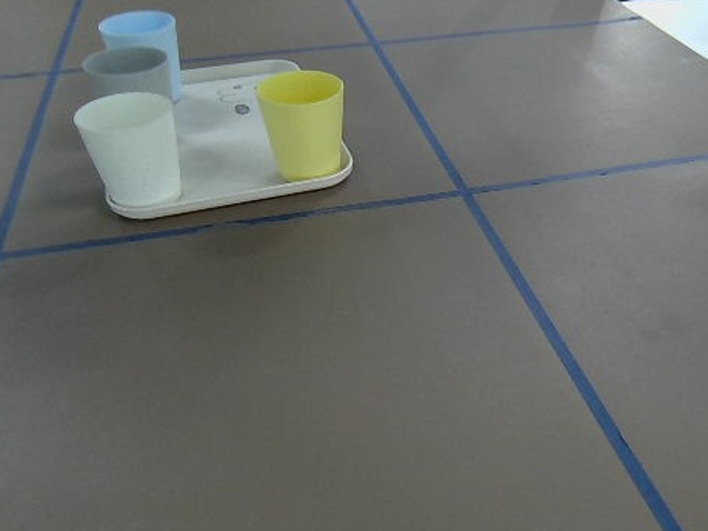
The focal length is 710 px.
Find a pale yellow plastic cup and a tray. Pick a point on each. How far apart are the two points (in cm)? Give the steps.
Pale yellow plastic cup: pixel (300, 100), depth ~ 65.2 cm
Tray: pixel (228, 168), depth ~ 68.2 cm
Gap across the image ~ 9.4 cm
Depth gap = 68.2 - 65.2 = 3.0 cm
Total distance = sqrt(gap across the image**2 + depth gap**2) = sqrt(9.4**2 + 3.0**2) = 9.9 cm
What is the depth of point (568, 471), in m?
0.411
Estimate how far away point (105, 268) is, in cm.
56.0
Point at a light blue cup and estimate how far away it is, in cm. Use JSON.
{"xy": [139, 26], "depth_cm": 75.8}
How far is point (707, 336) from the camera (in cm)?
50.1
